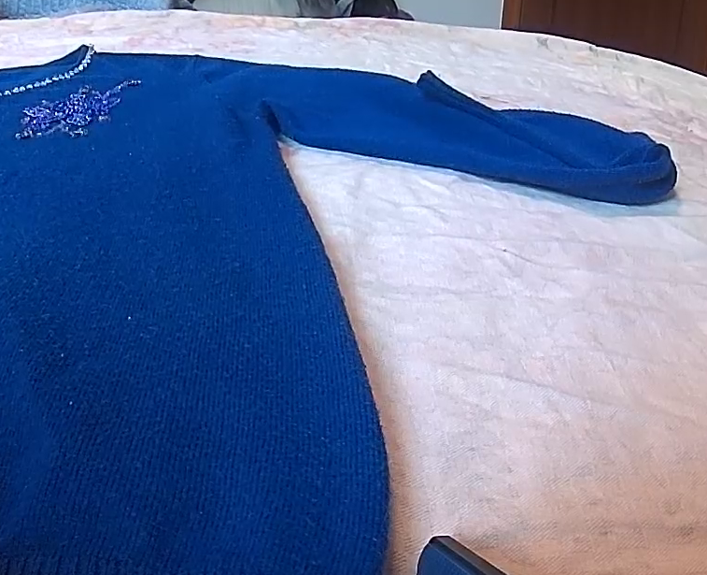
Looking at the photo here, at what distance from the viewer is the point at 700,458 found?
0.190 meters

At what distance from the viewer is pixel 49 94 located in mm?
404

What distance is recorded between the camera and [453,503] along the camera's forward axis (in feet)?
0.547

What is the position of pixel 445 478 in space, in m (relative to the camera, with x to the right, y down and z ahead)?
(0.025, 0.048, 0.174)

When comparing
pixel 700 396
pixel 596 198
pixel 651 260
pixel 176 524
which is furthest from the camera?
pixel 596 198

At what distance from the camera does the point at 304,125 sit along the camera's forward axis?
0.377 meters

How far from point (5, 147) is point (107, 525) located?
0.251m

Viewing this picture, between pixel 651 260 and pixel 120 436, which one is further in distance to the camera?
pixel 651 260

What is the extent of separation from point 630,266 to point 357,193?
0.129m

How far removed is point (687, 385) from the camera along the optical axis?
222 mm

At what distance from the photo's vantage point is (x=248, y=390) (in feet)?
0.607

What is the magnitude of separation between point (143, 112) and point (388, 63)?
287 mm

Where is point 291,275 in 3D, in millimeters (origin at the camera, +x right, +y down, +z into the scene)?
(-21, -4, 237)

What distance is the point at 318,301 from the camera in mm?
225

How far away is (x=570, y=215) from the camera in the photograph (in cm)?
33.2

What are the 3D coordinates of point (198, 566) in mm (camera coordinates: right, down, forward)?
(-31, 59, 136)

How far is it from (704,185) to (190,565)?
0.411 metres

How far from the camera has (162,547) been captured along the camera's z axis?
0.139 meters

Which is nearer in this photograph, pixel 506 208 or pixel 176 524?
pixel 176 524

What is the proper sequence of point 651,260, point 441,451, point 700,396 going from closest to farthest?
point 441,451 < point 700,396 < point 651,260

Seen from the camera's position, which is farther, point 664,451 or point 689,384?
point 689,384

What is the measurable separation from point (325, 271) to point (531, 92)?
398 millimetres
